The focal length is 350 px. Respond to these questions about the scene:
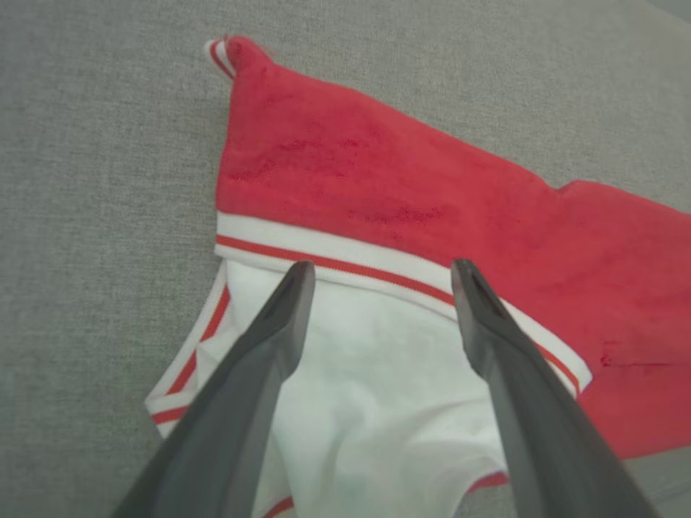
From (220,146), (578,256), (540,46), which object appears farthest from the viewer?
(540,46)

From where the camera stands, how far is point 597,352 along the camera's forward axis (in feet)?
0.524

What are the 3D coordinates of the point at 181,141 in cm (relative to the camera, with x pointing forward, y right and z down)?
(14.5, -6.7, -4.8)

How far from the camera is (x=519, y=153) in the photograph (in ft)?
0.625

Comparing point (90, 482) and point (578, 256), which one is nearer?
point (90, 482)

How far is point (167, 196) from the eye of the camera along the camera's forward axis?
0.138 meters

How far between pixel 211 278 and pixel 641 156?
11.06 inches

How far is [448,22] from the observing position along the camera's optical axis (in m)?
0.208

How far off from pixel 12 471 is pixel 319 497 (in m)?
0.096

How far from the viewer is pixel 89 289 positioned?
12.5 cm

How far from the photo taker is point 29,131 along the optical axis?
5.17 inches

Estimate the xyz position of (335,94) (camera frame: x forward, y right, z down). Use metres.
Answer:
(0.140, -0.004, -0.067)

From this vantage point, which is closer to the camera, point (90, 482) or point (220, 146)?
point (90, 482)

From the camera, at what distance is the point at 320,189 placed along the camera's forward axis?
14.1 centimetres

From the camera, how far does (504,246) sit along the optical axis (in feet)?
0.526

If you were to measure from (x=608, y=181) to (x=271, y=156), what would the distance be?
20.5cm

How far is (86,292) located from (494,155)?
18.4 cm

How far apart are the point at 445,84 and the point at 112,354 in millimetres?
200

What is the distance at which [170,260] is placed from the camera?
0.439 feet

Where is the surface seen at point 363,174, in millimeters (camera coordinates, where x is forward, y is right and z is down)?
(144, 8, -35)

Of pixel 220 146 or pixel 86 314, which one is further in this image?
pixel 220 146

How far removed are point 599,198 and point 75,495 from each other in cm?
26.0

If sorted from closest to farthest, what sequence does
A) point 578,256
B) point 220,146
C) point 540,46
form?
point 220,146 → point 578,256 → point 540,46
